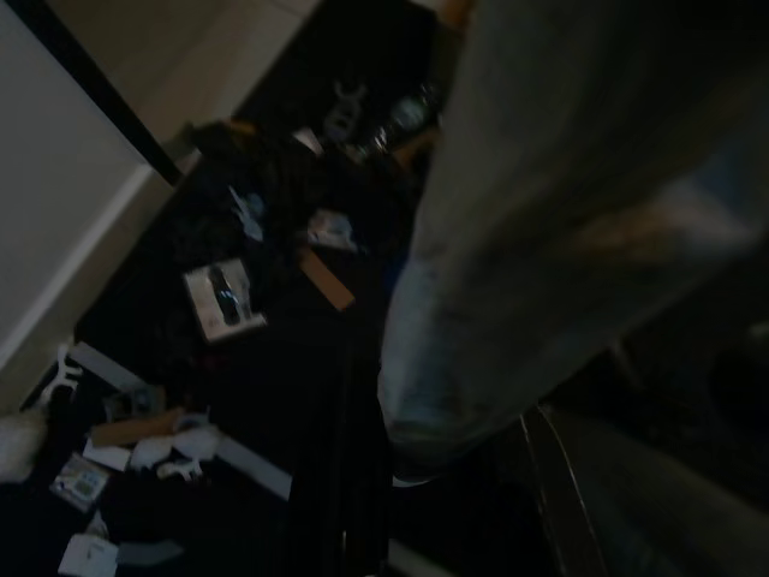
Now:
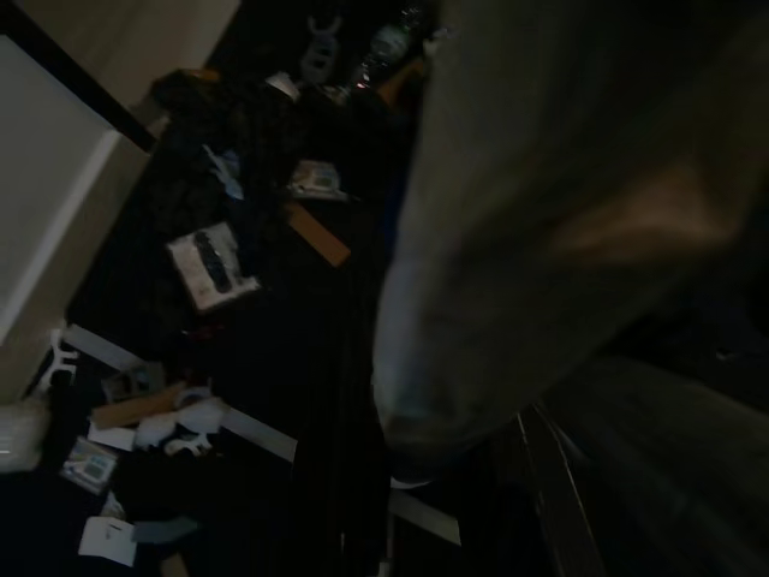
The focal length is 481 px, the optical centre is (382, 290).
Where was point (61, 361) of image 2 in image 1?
[65, 376]
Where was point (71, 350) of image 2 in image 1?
[76, 366]
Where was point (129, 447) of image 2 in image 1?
[122, 467]
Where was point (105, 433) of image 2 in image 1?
[100, 451]
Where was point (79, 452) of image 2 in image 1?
[72, 468]
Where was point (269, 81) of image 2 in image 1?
[295, 135]
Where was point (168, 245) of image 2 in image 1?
[185, 276]
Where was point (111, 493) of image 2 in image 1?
[97, 512]
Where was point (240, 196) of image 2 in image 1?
[259, 237]
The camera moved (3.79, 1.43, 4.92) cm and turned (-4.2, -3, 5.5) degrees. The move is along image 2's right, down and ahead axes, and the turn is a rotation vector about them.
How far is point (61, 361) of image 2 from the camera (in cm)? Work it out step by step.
Match in image 1: (65, 376)
Lens distortion: small
With the camera's turn undone = (65, 376) rotated by (4.2, 3, -5.5) degrees = (111, 365)
Shift in x = 111 − 61 = 50 px
Pixels from centre = 111 − 382 = -271 px
Depth = (focal length × move right − pixels from centre × move ahead) ÷ shift = (481 × 3.79 − (-271) × 4.92) ÷ 50 = (1822.99 − (-1333.32)) ÷ 50 = 3156.31 ÷ 50 = 63.1 cm
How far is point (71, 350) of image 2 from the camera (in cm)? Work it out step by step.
Match in image 1: (76, 366)
Lens distortion: small
With the camera's turn undone = (76, 366) rotated by (4.2, 3, -5.5) degrees = (120, 355)
Shift in x = 120 − 71 = 49 px
Pixels from centre = 120 − 382 = -262 px
Depth = (focal length × move right − pixels from centre × move ahead) ÷ shift = (481 × 3.79 − (-262) × 4.92) ÷ 49 = (1822.99 − (-1289.04)) ÷ 49 = 3112.03 ÷ 49 = 63.5 cm
